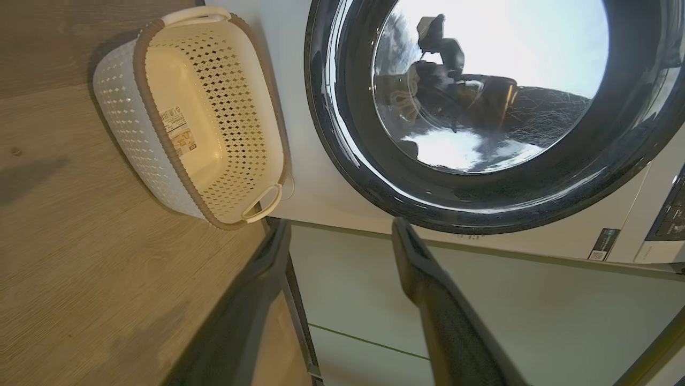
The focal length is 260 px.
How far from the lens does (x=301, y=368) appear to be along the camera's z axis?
39.74 inches

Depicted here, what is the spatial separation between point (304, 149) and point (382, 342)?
600 mm

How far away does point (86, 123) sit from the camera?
34.8 centimetres

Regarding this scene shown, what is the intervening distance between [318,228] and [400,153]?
0.867ft

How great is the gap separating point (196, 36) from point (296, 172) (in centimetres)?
28.1

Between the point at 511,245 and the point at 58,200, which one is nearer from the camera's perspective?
the point at 58,200

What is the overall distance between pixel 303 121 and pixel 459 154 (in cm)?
27.1

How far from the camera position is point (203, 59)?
1.434 feet

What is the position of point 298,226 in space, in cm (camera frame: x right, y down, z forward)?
(-10.2, 9.1, 62.1)

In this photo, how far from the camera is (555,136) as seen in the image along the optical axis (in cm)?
35.4

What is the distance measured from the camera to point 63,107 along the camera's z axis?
1.064 ft

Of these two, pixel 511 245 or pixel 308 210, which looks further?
pixel 308 210

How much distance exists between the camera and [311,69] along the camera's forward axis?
0.384 meters

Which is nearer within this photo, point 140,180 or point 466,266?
point 140,180

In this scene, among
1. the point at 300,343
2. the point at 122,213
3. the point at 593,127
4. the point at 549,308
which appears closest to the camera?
the point at 593,127

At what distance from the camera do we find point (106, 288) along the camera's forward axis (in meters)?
0.381

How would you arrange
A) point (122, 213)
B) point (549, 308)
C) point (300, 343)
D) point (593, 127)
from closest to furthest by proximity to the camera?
point (593, 127)
point (122, 213)
point (549, 308)
point (300, 343)

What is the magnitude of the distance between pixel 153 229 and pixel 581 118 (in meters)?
0.672

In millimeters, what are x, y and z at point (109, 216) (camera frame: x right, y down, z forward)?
(-348, 42, 382)

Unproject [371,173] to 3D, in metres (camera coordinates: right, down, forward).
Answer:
(0.051, -0.024, 0.442)

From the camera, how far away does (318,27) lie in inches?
14.00

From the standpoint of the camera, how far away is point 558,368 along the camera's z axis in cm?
55.3

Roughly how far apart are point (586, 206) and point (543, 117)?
0.433 ft
